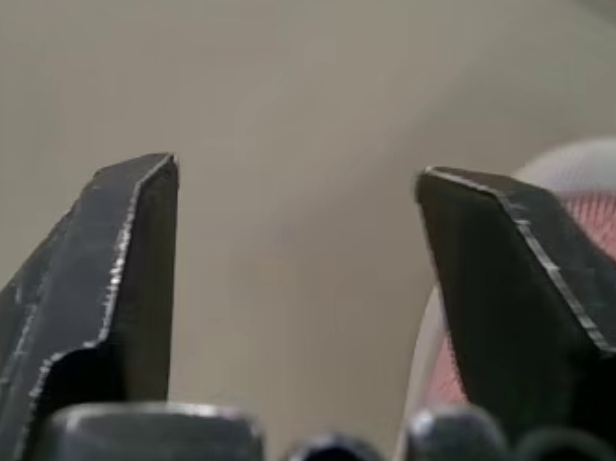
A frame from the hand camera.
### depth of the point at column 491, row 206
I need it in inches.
3.3 inches

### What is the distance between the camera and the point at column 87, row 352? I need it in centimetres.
6.1 centimetres

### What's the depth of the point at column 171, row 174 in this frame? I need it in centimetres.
9.4 centimetres

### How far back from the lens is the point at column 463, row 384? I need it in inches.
3.6 inches

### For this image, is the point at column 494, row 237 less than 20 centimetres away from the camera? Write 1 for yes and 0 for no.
1

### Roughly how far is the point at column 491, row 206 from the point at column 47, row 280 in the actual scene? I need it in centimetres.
4.8 centimetres

